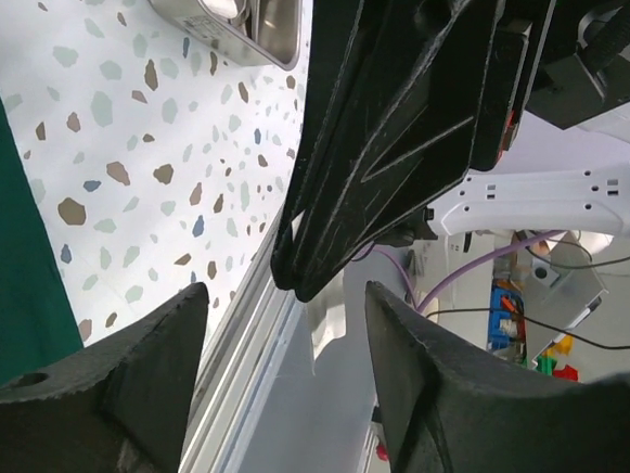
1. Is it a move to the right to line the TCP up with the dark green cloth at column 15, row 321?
No.
